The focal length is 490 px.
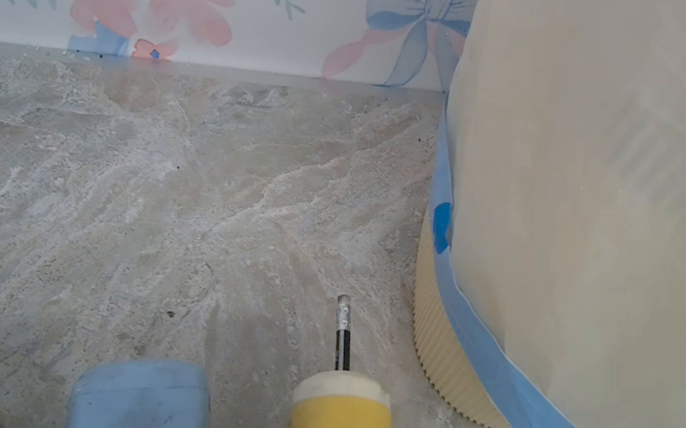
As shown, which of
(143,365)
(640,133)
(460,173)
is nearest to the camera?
(640,133)

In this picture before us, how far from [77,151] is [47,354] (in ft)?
0.491

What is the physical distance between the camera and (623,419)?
201mm

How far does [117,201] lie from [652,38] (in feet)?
1.085

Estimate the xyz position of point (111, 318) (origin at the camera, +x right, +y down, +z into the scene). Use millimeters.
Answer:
(-139, 59, 302)

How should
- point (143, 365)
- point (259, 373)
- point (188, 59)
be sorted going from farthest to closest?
point (188, 59) → point (259, 373) → point (143, 365)

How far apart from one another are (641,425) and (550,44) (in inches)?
5.86

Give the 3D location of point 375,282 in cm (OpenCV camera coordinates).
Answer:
(2.4, 4.7, 35.5)

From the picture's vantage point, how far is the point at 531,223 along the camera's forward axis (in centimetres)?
19.0

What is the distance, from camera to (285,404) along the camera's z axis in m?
0.292

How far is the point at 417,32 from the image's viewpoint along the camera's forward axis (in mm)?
482

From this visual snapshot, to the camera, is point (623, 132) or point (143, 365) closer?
point (623, 132)

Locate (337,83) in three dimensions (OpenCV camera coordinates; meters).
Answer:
(-0.005, -0.124, 0.496)

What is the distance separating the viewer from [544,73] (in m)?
0.171

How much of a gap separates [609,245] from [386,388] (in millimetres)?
185

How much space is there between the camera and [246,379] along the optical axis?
296mm

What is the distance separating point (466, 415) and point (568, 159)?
0.195m

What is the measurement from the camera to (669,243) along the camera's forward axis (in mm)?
146

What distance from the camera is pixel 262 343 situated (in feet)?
1.020

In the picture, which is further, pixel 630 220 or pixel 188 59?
pixel 188 59

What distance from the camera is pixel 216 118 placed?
41.8 centimetres

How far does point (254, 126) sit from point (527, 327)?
287 mm

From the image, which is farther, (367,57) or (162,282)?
(367,57)
